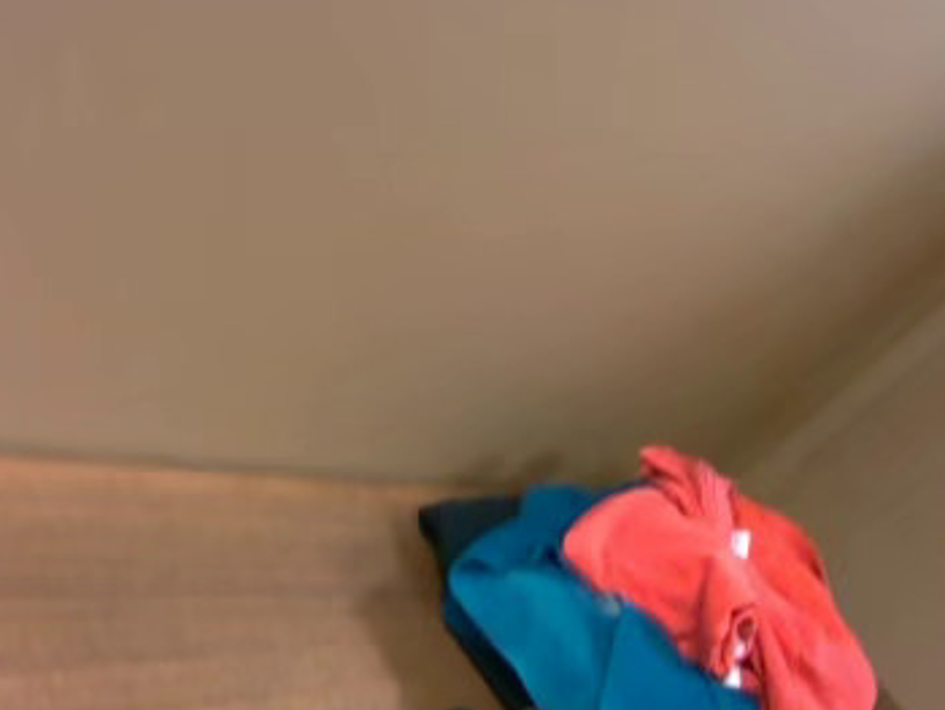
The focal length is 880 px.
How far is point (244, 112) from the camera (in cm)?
38.1
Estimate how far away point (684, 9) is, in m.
0.448
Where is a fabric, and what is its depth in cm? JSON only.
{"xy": [676, 546], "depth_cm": 52.7}
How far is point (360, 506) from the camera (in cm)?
60.2
